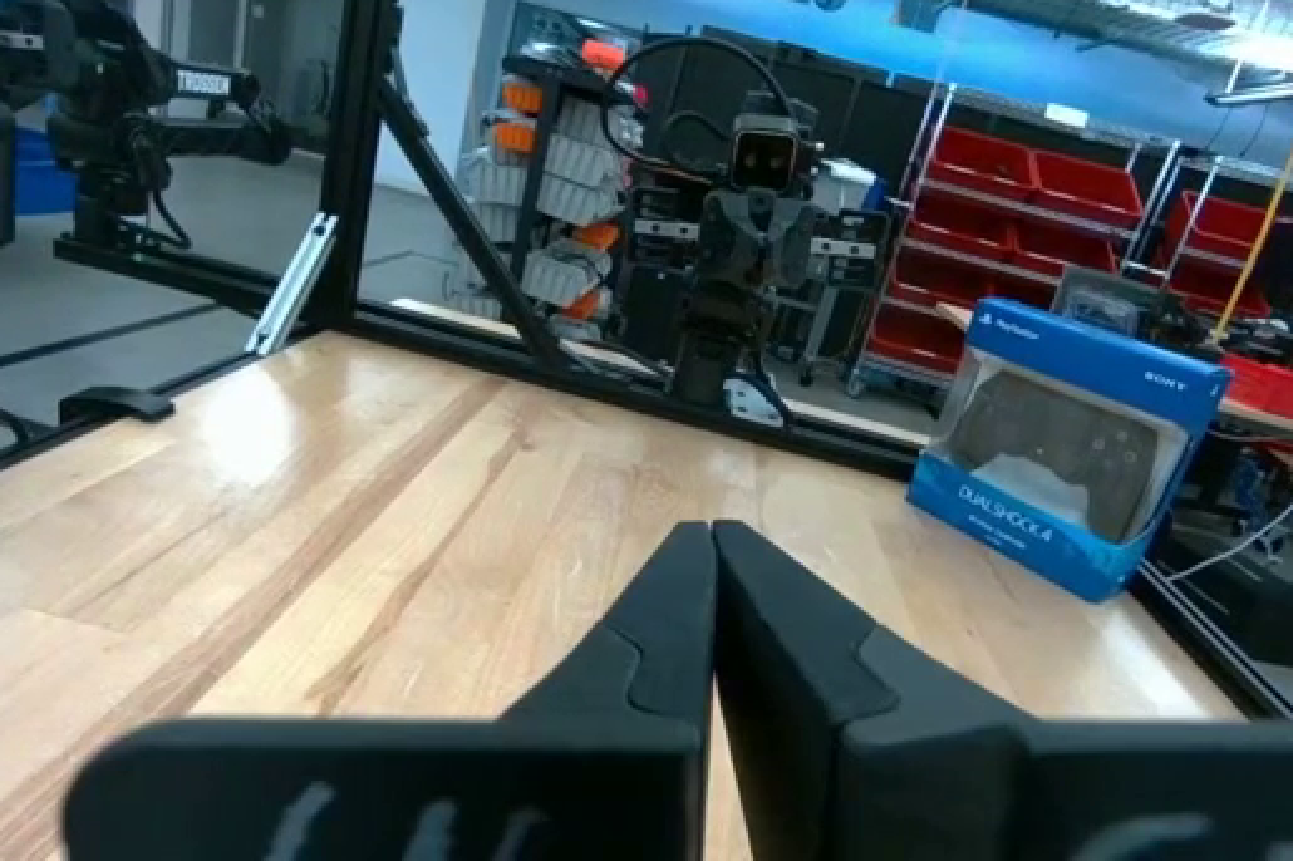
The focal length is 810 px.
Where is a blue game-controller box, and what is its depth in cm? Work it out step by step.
Pixel: (1078, 412)
Endpoints: (1021, 562), (1107, 331)
Apparent size = √((1107 − 1021)² + (562 − 331)²) = 246 px
True size ≈ 18.6 cm
Distance from the camera = focal length × true size / apparent size = 810 × 18.6 / 246 = 61.2 cm
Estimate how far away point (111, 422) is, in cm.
49.7
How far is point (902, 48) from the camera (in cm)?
481.5
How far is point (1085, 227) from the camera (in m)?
4.040
